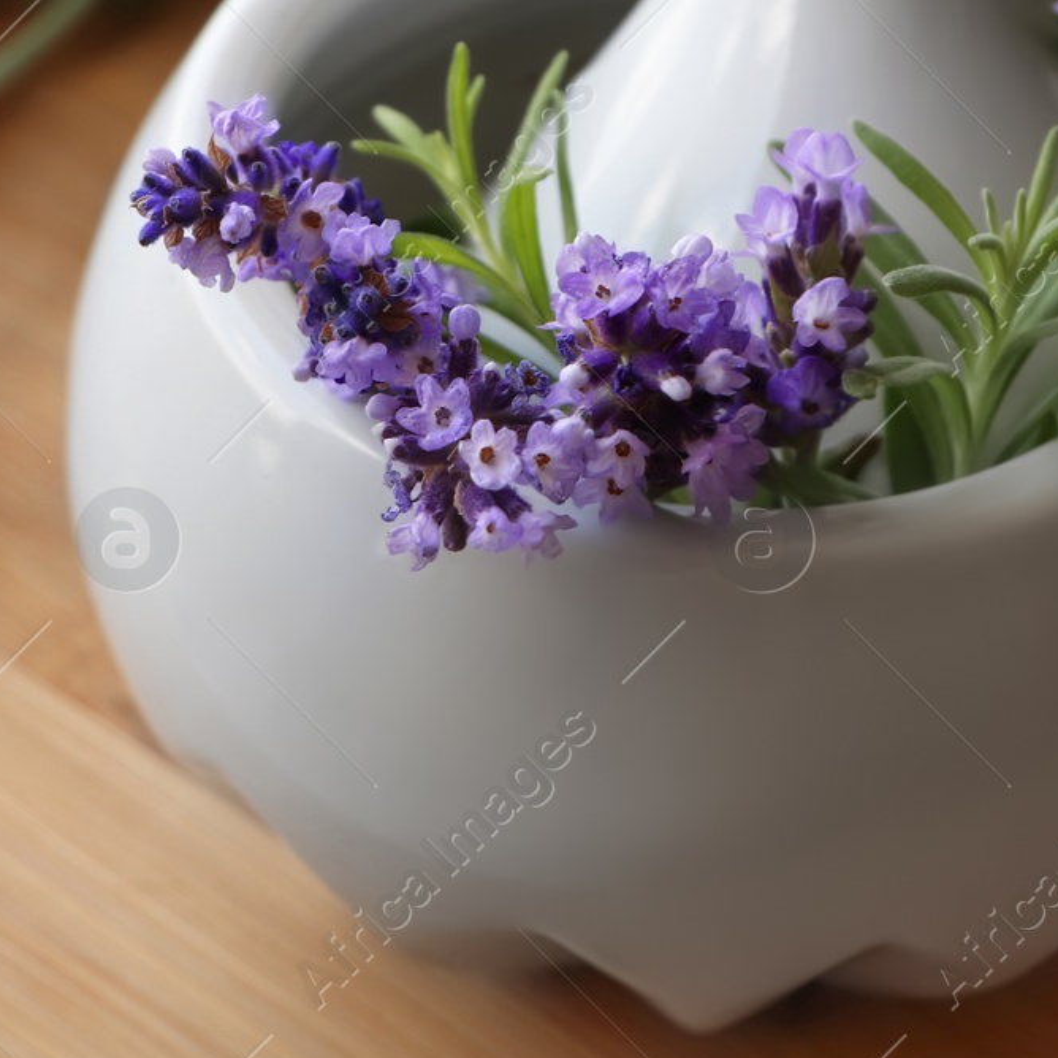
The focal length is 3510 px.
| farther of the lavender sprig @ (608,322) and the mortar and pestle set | mortar and pestle set |
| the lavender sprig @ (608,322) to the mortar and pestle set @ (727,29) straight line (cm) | 5 |
